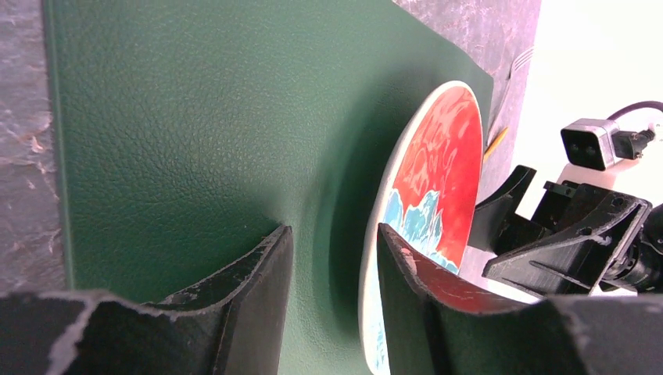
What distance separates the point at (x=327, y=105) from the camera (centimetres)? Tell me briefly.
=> The estimated depth of the point at (x=327, y=105) from the camera is 16.2 cm.
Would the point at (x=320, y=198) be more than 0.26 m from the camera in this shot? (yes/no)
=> no
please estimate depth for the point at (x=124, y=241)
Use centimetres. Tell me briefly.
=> From the viewpoint of this photo, the point at (x=124, y=241) is 9.7 cm away.
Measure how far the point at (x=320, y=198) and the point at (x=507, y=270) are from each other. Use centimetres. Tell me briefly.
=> The Euclidean distance from the point at (x=320, y=198) to the point at (x=507, y=270) measures 18.1 cm.
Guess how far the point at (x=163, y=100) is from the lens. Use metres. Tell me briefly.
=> In this image, the depth of the point at (x=163, y=100) is roughly 0.098 m.
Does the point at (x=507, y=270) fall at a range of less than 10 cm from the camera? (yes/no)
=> no
